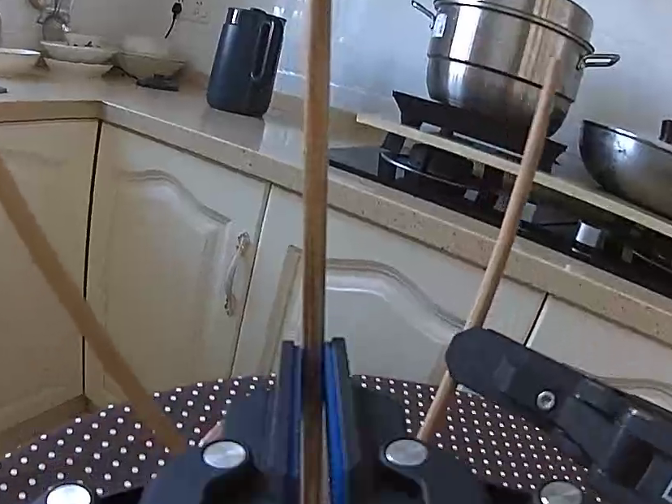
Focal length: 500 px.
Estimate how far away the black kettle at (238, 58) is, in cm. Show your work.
Actual span ≈ 13.2 cm
Edge pixels: (216, 53), (276, 68)
Span in pixels = √((276 - 216)² + (68 - 53)²) = 62 px
Distance from the camera = focal length · actual span / span in pixels = 500 · 13.2 / 62 = 106.5 cm
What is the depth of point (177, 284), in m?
0.843
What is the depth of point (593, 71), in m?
0.929
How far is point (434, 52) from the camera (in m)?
0.774
